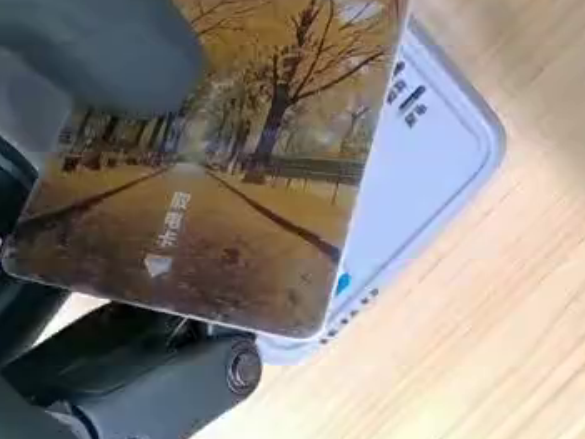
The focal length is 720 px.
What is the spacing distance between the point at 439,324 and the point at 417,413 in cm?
3.5

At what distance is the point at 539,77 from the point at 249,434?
0.149 metres

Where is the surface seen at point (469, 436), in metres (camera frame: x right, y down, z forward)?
(0.063, 0.079, 0.273)

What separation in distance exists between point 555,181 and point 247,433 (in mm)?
132

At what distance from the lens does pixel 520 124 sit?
236 mm

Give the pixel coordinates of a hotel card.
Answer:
(235,122)

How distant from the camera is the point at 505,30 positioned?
0.225 metres

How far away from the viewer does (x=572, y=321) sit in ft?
0.880

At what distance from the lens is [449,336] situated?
256 millimetres

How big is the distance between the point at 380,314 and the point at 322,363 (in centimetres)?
2.5

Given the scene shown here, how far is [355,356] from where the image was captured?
0.249 metres

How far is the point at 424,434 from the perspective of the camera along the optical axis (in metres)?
0.268

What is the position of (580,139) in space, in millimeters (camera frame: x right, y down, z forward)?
(91, -26, 244)

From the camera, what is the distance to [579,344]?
0.273 m

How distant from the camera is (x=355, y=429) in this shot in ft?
0.851
